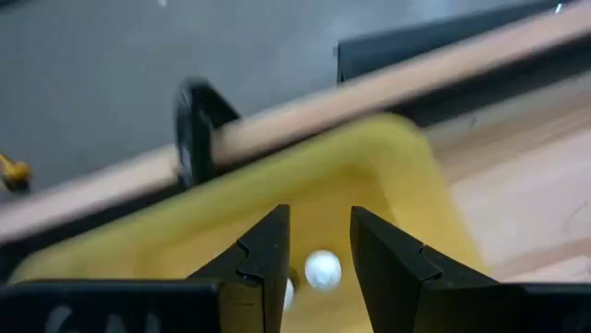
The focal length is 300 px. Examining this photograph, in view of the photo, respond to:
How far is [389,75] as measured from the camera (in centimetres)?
19.1

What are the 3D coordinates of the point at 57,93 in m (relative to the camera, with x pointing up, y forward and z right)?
(0.321, 1.263, -1.026)

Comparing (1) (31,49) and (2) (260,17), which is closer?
(2) (260,17)

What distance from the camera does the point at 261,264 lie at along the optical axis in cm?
6.4

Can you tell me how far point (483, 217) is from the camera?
0.172 m

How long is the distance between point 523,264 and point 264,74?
43.93 inches

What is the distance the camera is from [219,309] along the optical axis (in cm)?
3.6

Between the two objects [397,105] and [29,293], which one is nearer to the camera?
[29,293]

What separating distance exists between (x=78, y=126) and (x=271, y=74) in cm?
83.4

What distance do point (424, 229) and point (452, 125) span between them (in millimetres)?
67

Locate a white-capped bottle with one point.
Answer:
(322,268)

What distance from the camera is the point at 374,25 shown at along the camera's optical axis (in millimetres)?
1146

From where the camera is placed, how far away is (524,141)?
6.99 inches

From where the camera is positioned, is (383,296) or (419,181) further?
(419,181)

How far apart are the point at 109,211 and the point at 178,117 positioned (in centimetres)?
7.8

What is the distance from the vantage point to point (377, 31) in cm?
113.8

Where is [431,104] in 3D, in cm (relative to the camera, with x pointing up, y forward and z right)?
(3.9, 17.7, 7.9)

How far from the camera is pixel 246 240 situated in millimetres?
75
